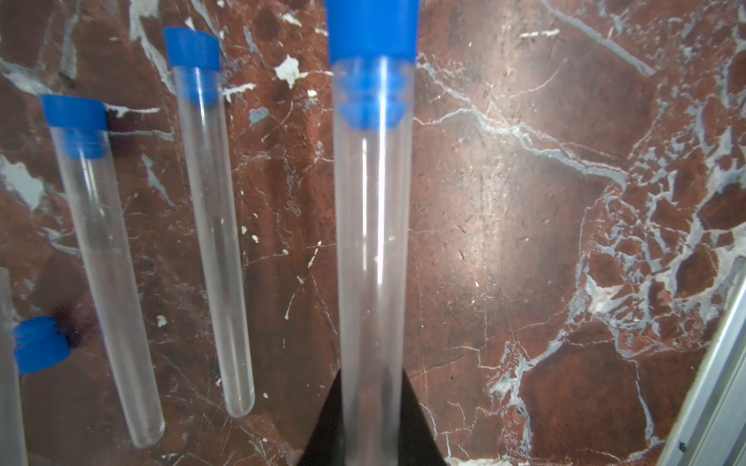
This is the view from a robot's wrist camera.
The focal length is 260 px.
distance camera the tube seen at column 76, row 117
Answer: 9.5cm
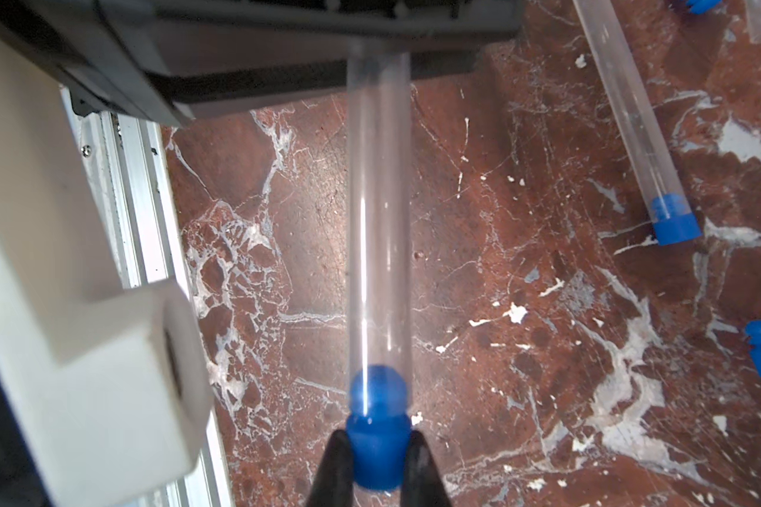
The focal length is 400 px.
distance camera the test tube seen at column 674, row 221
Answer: 17.7cm
